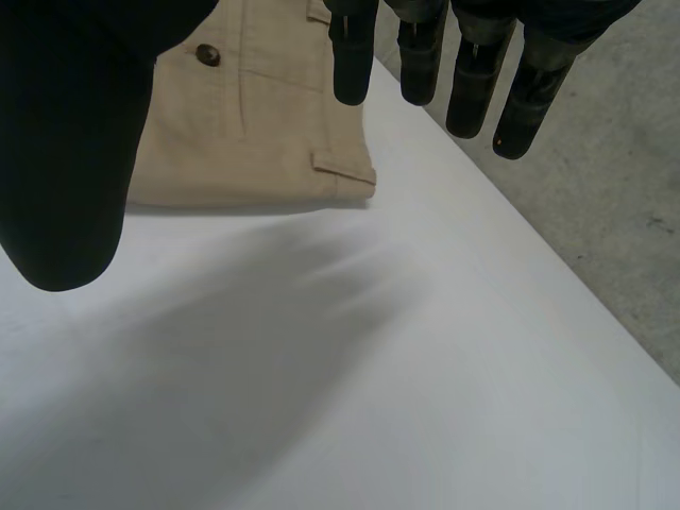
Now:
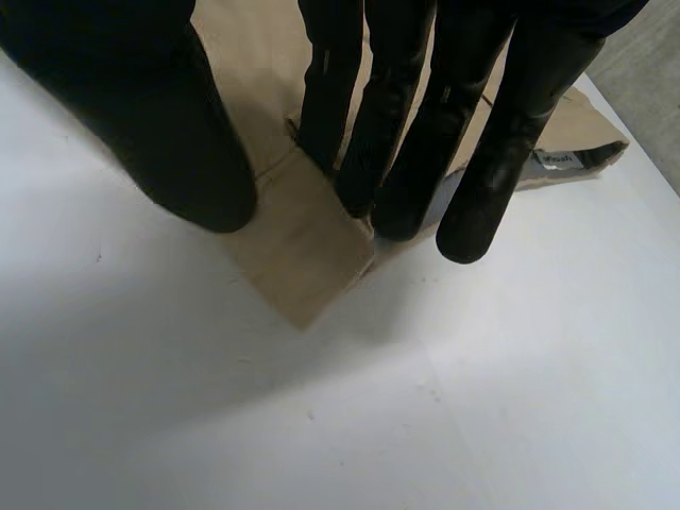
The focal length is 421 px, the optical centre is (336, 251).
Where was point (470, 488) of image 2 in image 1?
out of view
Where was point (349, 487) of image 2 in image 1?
out of view
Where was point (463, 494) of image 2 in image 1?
out of view
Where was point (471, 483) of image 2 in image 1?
out of view
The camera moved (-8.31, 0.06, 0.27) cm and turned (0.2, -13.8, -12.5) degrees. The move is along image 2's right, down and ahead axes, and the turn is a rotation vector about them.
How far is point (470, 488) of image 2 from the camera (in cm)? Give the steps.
Same point in image 1: out of view, so can't triangulate
Depth by eye ≈ 13.8 cm
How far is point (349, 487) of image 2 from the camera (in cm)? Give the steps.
Same point in image 1: out of view, so can't triangulate
Depth by eye ≈ 12.0 cm
